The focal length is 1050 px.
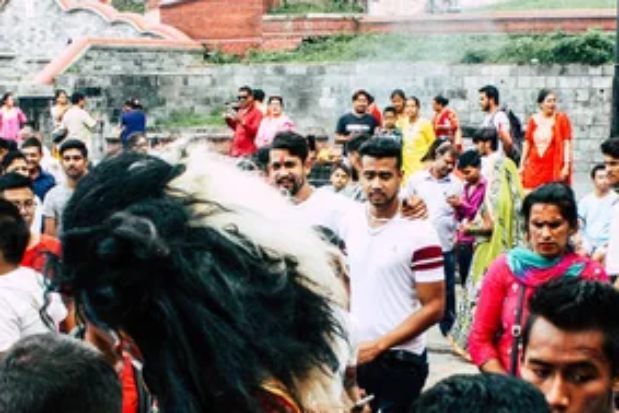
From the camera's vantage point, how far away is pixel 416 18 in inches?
937

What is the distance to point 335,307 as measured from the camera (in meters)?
2.90

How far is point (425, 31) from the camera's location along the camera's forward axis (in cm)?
2352

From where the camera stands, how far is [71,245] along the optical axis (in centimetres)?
257

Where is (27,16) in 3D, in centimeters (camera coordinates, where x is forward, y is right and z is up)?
(2981, -777, 524)

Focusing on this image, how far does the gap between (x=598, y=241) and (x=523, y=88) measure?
12951mm

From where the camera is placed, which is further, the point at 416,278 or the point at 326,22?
the point at 326,22

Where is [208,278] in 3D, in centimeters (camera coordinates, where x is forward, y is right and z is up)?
(250, -24, -17)

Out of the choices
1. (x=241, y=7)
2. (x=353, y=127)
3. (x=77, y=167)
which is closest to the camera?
(x=77, y=167)

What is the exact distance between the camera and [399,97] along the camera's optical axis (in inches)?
562

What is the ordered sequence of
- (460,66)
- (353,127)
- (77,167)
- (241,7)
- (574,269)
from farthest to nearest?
(241,7) > (460,66) > (353,127) > (77,167) > (574,269)

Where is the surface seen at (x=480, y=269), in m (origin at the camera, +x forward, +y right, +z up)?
(8.74, 1.43, -0.53)

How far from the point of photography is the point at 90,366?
2.18 meters

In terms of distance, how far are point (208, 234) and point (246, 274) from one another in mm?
132

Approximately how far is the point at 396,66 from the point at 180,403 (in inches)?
802

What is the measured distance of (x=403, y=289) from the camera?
494cm

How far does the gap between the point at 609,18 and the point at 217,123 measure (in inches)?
346

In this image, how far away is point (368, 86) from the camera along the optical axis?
22806 millimetres

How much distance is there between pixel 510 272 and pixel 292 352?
7.04 ft

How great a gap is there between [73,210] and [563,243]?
2.59 m

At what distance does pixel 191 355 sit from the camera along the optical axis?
8.11 feet

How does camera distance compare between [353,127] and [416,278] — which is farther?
[353,127]
